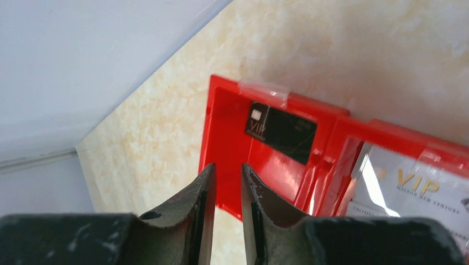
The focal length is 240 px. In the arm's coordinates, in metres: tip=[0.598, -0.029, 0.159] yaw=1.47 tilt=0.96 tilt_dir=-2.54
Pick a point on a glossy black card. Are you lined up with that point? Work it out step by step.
Glossy black card: pixel (281, 132)
Where the gripper would land, going straight down: (307, 140)
Offset right in the image: about -0.029 m
Offset up in the image: about 0.004 m
Image right, in the arm's axes = (cos(yaw), sin(yaw)) = (cos(1.47), sin(1.47)) = (0.101, 0.995)
Image up, in the arm's axes = (-sin(yaw), cos(yaw)) = (-0.995, 0.101)
Move = offset right * image right + offset up * image up = -0.029 * (0.101, 0.995) + 0.004 * (-0.995, 0.101) = (-0.007, -0.028) m
Target = tip + move = (0.598, -0.029) + (-0.007, -0.028) = (0.591, -0.057) m
Length of the move = sqrt((-0.007)^2 + (-0.028)^2) = 0.029 m
Lined up (within 0.02 m)? 0.029 >= 0.02, so no
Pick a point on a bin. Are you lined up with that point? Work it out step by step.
Bin: pixel (232, 143)
Where the gripper would land, going straight down: (307, 140)
Offset right in the image: about -0.079 m
Offset up in the image: about -0.013 m
Image right, in the arm's axes = (cos(yaw), sin(yaw)) = (cos(1.47), sin(1.47)) = (0.101, 0.995)
Image up, in the arm's axes = (-sin(yaw), cos(yaw)) = (-0.995, 0.101)
Move = offset right * image right + offset up * image up = -0.079 * (0.101, 0.995) + (-0.013) * (-0.995, 0.101) = (0.005, -0.080) m
Target = tip + move = (0.598, -0.029) + (0.005, -0.080) = (0.603, -0.109) m
Length of the move = sqrt(0.005^2 + (-0.080)^2) = 0.080 m
Lined up (within 0.02 m)? 0.080 >= 0.02, so no
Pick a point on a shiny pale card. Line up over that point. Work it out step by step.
Shiny pale card: pixel (410, 193)
Where the gripper would land, going straight down: (307, 140)
Offset right in the image: about 0.085 m
Offset up in the image: about -0.031 m
Image right, in the arm's axes = (cos(yaw), sin(yaw)) = (cos(1.47), sin(1.47)) = (0.101, 0.995)
Image up, in the arm's axes = (-sin(yaw), cos(yaw)) = (-0.995, 0.101)
Move = offset right * image right + offset up * image up = 0.085 * (0.101, 0.995) + (-0.031) * (-0.995, 0.101) = (0.039, 0.081) m
Target = tip + move = (0.598, -0.029) + (0.039, 0.081) = (0.637, 0.052) m
Length of the move = sqrt(0.039^2 + 0.081^2) = 0.090 m
Lined up to begin with (within 0.02 m)? 0.090 >= 0.02, so no
